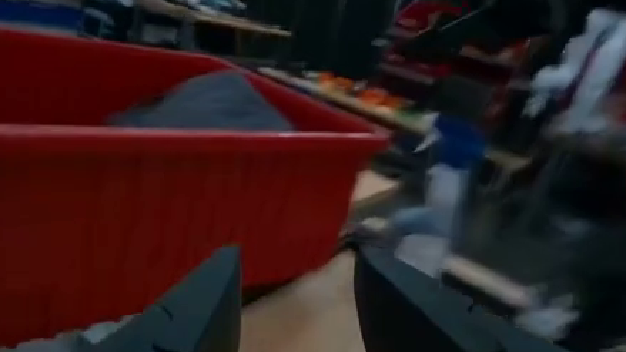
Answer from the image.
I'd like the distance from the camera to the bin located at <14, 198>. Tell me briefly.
The estimated depth of the bin located at <14, 198> from the camera is 0.308 m.
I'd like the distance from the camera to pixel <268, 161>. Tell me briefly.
The estimated depth of pixel <268, 161> from the camera is 0.474 m.
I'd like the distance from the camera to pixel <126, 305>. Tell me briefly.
The estimated depth of pixel <126, 305> from the camera is 0.431 m.
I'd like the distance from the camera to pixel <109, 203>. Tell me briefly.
The estimated depth of pixel <109, 203> from the camera is 0.364 m.
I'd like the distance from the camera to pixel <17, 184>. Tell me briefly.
The estimated depth of pixel <17, 184> from the camera is 0.305 m.
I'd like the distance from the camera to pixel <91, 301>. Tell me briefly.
The estimated depth of pixel <91, 301> from the camera is 0.399 m.
